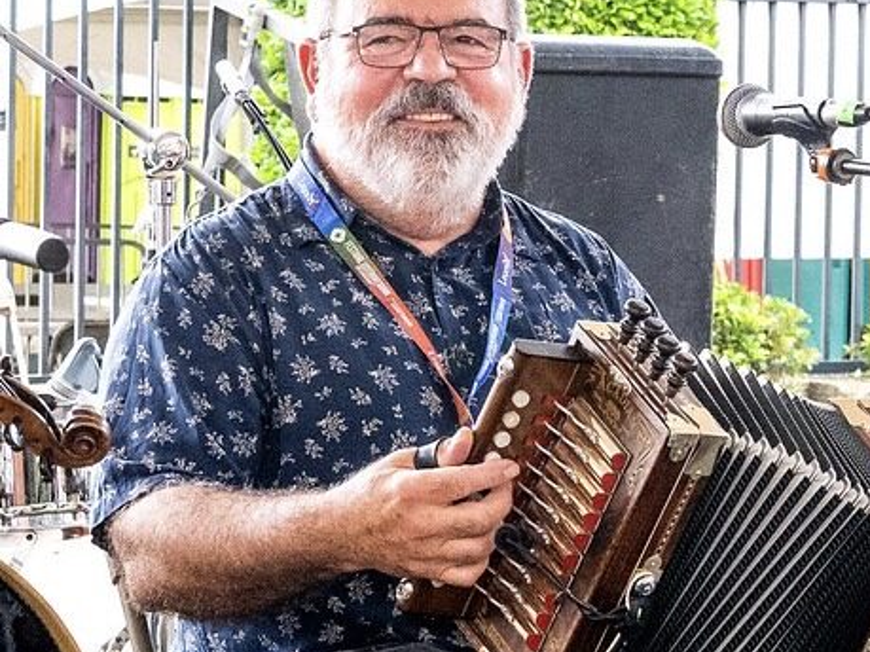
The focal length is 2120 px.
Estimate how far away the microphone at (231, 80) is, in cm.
394.9
